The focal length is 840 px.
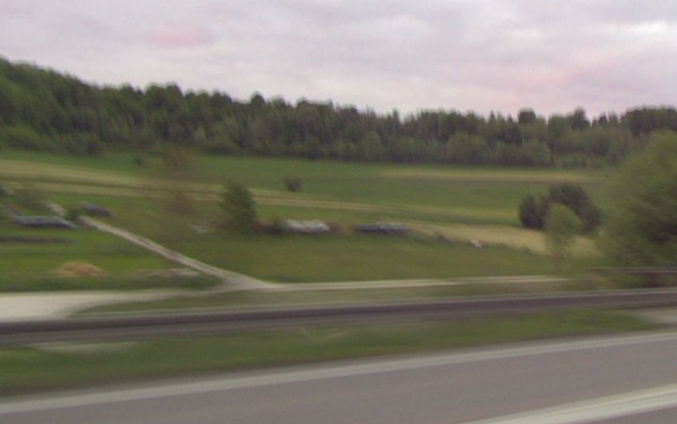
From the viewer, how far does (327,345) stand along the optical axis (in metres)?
12.4

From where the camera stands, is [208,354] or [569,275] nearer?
[208,354]

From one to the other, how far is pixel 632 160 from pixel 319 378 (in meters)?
57.1

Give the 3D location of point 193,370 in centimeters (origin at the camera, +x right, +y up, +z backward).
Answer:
(-178, -193, -1086)

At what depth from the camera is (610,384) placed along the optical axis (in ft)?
30.4

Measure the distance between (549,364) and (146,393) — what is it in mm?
5240

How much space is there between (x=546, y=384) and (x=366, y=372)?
2.40 meters

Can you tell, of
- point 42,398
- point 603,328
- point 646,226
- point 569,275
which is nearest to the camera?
point 42,398

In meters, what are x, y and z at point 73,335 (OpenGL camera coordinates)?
(-3.09, -1.43, -10.47)

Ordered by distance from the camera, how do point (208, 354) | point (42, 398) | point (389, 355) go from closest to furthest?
point (42, 398) < point (208, 354) < point (389, 355)

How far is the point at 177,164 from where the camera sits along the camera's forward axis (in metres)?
76.7

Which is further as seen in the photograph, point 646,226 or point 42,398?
point 646,226

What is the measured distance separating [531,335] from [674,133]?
5260 centimetres

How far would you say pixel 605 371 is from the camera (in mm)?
10327

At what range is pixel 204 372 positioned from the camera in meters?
10.9

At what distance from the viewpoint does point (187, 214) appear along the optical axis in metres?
78.3

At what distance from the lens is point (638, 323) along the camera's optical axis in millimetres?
16509

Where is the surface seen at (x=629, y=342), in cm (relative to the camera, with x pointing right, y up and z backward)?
(499, -215, -1379)

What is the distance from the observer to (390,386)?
9363 mm

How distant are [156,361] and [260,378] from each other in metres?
1.49

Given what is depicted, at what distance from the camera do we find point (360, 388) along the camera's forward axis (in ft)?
30.1

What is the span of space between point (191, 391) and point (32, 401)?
1.52 m

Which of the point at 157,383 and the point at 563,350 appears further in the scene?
the point at 563,350
